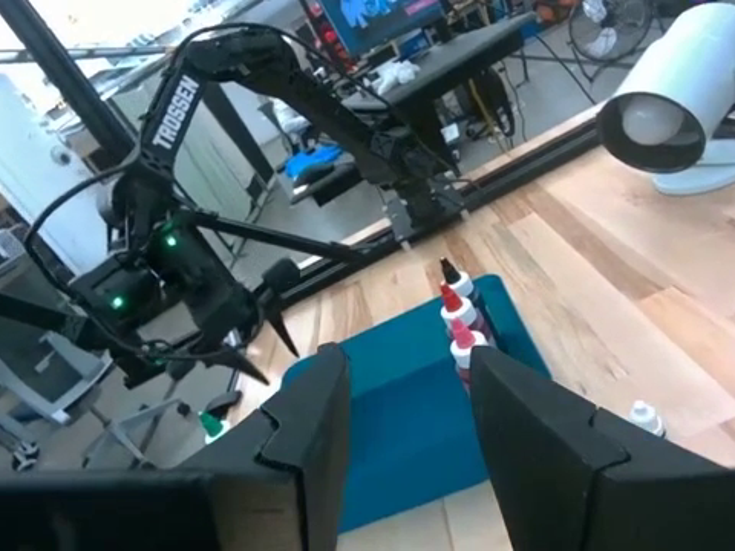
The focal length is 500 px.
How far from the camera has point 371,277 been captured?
80.0 cm

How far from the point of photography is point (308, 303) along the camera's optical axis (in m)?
0.843

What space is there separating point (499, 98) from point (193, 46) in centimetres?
156.8

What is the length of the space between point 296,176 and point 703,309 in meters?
1.061

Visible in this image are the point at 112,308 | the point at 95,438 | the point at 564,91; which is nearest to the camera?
the point at 112,308

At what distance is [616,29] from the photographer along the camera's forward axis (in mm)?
3731

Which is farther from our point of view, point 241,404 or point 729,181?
point 241,404

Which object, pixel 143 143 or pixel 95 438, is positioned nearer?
pixel 143 143

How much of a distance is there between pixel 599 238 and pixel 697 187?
11.3 centimetres

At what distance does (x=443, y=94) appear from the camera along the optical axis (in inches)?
51.75

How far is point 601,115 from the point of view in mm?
542

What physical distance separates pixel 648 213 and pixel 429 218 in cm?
33.0

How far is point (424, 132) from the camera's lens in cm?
135.9

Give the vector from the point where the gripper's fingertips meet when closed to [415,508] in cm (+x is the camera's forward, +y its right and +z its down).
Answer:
(28.8, 2.9, 16.9)

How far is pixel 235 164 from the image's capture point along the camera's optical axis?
5119 mm

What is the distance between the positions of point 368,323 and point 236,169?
188.64 inches

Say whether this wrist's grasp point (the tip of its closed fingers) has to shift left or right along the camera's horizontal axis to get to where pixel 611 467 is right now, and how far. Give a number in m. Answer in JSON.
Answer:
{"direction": "right", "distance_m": 0.019}

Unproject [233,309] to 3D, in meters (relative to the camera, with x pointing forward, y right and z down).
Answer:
(0.501, -0.136, 0.035)

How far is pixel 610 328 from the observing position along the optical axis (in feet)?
1.482

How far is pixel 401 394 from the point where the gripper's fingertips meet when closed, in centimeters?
42.8

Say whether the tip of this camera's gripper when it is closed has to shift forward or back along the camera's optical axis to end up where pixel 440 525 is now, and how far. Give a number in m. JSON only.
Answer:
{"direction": "forward", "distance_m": 0.265}

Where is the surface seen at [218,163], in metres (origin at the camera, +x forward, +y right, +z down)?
(5.021, -1.517, -1.142)

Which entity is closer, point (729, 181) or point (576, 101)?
point (729, 181)

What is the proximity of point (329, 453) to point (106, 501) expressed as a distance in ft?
0.146

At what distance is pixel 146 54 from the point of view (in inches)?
179.53

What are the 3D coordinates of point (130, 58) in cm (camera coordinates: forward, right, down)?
(455.2, -219.3, -200.6)

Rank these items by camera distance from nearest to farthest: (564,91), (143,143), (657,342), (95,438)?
1. (657,342)
2. (143,143)
3. (95,438)
4. (564,91)
